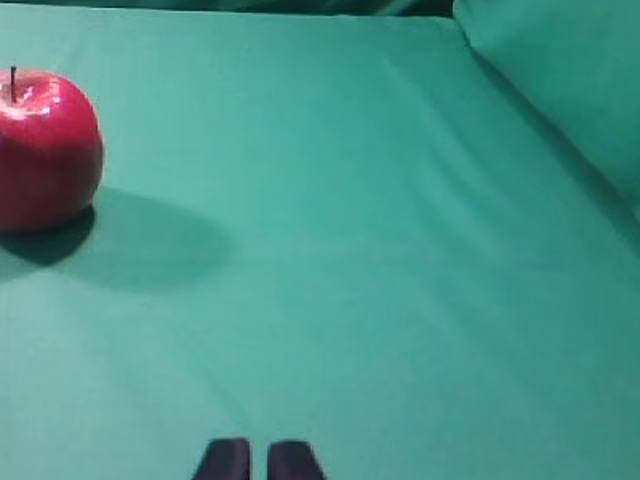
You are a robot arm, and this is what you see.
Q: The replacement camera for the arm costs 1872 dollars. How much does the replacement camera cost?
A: 1872 dollars
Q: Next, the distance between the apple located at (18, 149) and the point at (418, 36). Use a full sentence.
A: Going straight from the apple located at (18, 149) to the point at (418, 36) covers 40.7 centimeters.
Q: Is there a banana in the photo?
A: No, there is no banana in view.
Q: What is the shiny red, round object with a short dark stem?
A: It is an apple.
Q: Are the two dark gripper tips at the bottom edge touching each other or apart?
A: They are slightly apart, with a gap between them.
